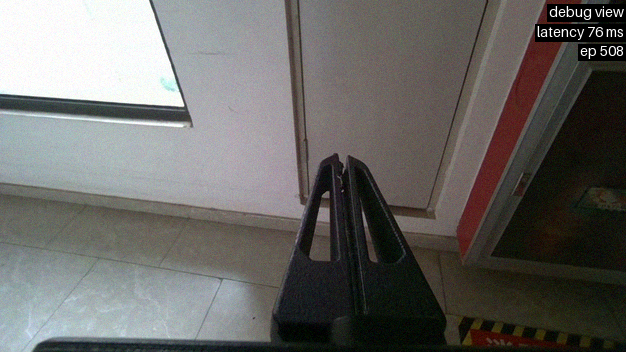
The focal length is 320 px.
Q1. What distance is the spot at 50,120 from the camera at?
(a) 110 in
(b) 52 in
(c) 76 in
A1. (b) 52 in

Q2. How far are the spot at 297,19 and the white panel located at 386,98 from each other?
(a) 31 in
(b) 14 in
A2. (b) 14 in

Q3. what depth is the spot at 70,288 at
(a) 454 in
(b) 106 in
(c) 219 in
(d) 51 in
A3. (d) 51 in

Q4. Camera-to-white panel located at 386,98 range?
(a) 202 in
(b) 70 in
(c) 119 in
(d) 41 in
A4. (d) 41 in

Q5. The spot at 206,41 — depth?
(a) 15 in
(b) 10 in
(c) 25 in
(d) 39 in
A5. (d) 39 in

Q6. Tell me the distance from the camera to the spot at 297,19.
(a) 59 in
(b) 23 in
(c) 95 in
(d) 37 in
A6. (d) 37 in

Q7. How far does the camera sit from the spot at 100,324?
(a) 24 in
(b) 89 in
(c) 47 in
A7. (c) 47 in

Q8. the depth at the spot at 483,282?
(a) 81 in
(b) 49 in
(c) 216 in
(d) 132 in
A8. (b) 49 in

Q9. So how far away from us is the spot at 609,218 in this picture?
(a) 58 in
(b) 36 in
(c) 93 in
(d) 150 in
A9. (b) 36 in

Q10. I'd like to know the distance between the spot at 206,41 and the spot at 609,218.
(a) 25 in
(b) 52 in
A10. (b) 52 in

